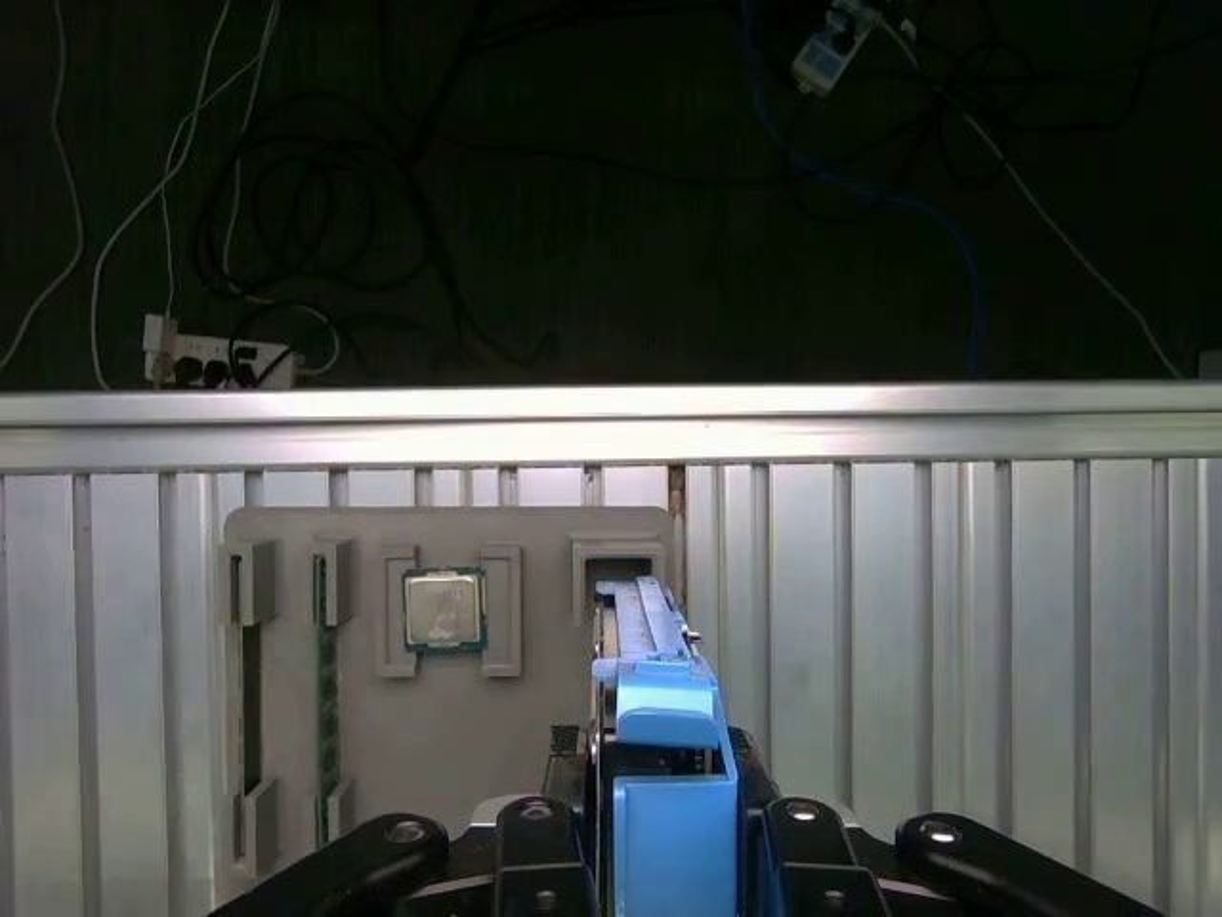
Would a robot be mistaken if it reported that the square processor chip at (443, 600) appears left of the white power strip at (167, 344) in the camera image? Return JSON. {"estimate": "yes"}
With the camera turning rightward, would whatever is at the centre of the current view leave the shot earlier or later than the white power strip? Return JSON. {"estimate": "later"}
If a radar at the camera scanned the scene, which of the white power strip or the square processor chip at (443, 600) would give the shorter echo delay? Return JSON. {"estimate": "the square processor chip"}
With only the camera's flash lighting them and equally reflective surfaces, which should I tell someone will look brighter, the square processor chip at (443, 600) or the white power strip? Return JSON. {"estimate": "the square processor chip"}
